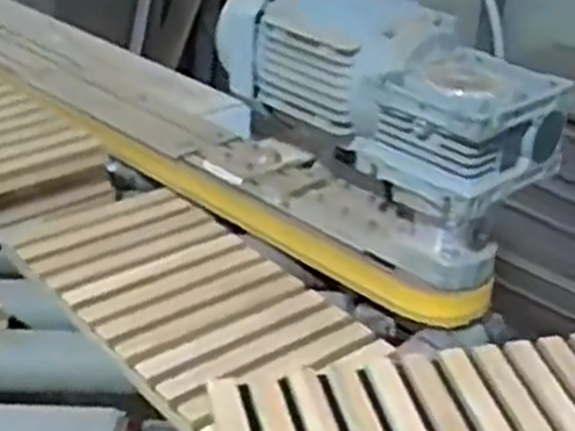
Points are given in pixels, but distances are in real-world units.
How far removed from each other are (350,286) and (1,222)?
34.3 centimetres

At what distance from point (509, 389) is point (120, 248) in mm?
405

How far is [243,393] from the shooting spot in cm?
67.0

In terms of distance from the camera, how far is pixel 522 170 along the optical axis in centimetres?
73.3

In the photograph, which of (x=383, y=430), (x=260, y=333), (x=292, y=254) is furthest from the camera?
(x=292, y=254)

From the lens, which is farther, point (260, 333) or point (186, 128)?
point (186, 128)

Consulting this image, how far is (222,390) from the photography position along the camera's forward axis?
2.189ft

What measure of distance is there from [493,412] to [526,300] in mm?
1236

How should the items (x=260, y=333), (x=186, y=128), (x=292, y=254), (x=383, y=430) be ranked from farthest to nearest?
(x=186, y=128) → (x=292, y=254) → (x=260, y=333) → (x=383, y=430)

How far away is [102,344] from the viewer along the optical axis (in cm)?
75.1

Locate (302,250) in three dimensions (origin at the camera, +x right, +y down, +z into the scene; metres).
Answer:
(0.015, 0.034, 0.879)

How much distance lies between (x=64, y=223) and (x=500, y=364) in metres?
0.451

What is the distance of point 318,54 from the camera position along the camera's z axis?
0.845m

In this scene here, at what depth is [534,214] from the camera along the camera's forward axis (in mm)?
1785

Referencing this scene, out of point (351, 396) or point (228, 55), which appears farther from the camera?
point (228, 55)

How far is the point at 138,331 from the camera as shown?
770 millimetres

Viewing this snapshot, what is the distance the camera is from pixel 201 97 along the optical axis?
133.7 centimetres

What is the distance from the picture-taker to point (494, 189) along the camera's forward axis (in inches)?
28.26

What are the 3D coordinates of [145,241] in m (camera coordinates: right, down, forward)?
(-0.139, 0.025, 0.900)

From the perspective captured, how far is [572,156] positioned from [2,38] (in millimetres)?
1001

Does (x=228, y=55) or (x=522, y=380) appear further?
(x=228, y=55)

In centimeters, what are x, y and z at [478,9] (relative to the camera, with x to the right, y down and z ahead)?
(48.6, -52.5, 227.2)

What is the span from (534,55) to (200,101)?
101.6 cm
